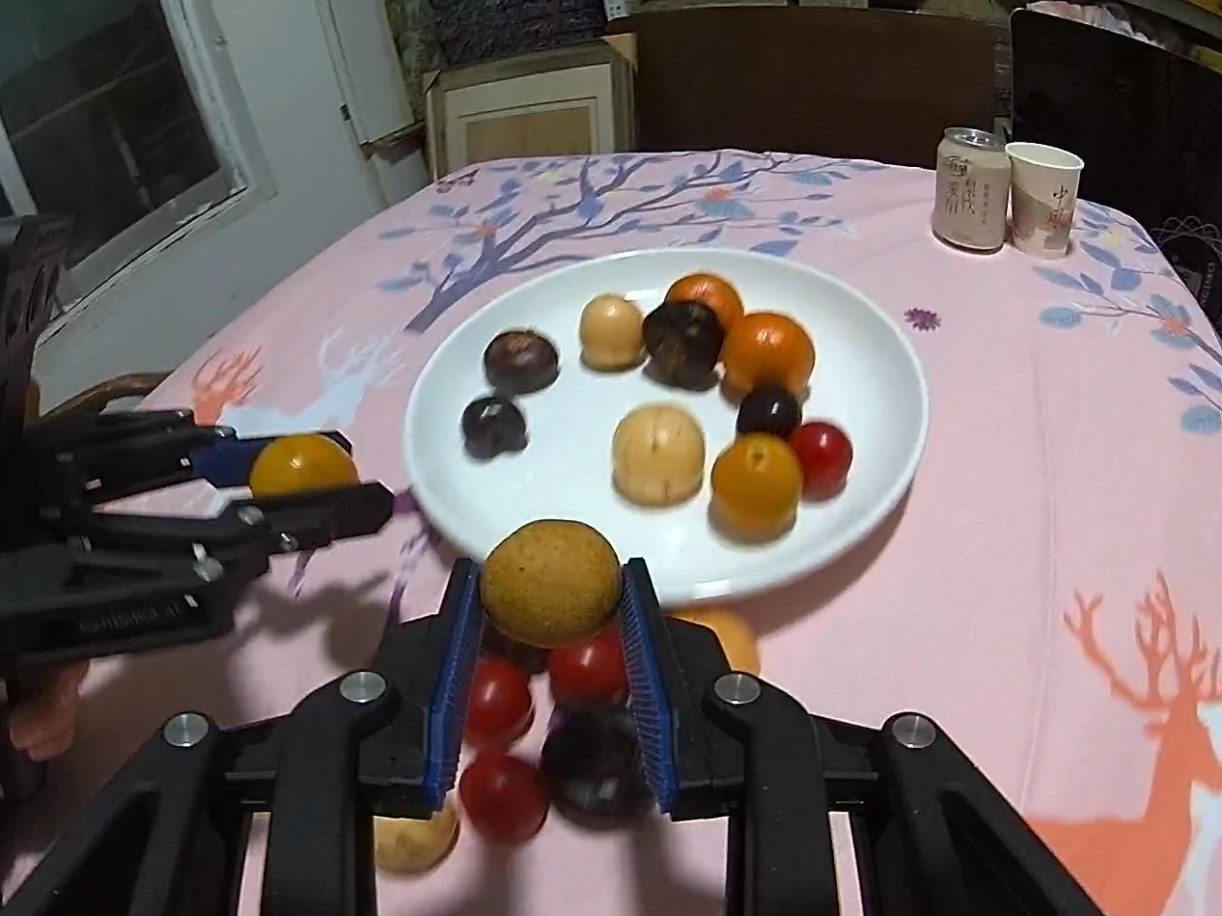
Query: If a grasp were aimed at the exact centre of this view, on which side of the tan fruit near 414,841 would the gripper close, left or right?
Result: Right
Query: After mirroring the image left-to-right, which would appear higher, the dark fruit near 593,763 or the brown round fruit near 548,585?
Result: The brown round fruit
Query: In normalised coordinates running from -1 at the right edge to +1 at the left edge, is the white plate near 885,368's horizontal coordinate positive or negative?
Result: Negative
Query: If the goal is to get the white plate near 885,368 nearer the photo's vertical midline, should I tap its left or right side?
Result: Right
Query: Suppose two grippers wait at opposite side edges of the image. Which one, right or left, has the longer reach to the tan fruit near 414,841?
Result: Right
